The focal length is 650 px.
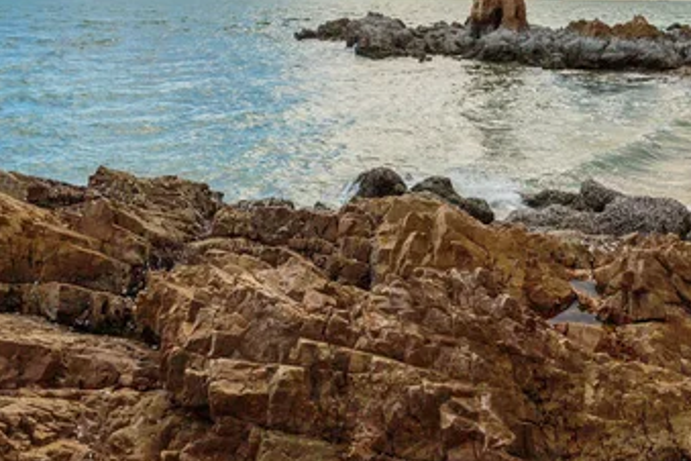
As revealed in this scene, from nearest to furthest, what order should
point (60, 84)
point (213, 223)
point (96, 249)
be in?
point (96, 249) → point (213, 223) → point (60, 84)

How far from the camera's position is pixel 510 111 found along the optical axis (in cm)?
3120

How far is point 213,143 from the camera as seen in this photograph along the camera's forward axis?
76.9 feet

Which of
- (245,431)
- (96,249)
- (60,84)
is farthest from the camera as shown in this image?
(60,84)

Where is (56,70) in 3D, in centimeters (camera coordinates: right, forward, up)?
(-1807, 4154, 1012)

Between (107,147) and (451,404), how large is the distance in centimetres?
2046

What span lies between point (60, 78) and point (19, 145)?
17.3m

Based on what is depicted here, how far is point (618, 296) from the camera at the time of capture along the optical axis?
22.1 feet

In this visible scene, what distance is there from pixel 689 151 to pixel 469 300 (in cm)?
2030

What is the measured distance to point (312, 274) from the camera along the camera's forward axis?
6.34m

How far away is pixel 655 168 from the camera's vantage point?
2035 cm

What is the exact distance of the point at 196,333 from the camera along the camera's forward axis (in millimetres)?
5261

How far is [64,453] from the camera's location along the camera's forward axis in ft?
15.0

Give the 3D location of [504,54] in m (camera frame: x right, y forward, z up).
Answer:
(13.72, 53.96, 15.21)

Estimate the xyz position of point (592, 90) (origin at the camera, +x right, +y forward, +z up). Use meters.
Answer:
(15.31, 38.61, 8.66)

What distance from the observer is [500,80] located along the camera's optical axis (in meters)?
43.0

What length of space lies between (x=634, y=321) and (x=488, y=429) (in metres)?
2.84

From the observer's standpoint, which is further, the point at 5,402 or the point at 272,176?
the point at 272,176

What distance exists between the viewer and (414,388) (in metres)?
4.64

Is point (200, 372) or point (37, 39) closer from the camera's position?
point (200, 372)

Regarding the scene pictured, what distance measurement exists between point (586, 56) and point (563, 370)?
4929 centimetres

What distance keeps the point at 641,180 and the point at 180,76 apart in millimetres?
30812

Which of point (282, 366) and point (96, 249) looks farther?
point (96, 249)
